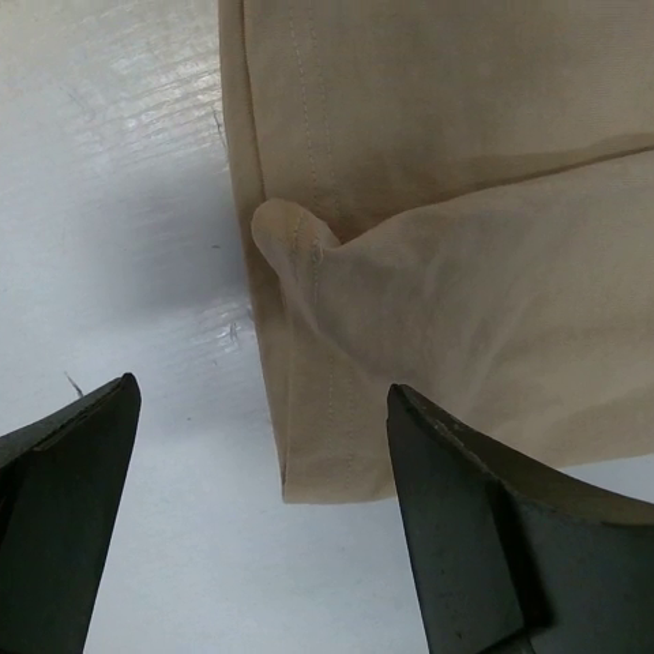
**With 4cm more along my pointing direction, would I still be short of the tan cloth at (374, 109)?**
Yep

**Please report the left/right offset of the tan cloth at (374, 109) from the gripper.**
Right 32mm

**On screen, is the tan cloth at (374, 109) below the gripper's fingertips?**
Nope

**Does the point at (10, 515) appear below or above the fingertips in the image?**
Below

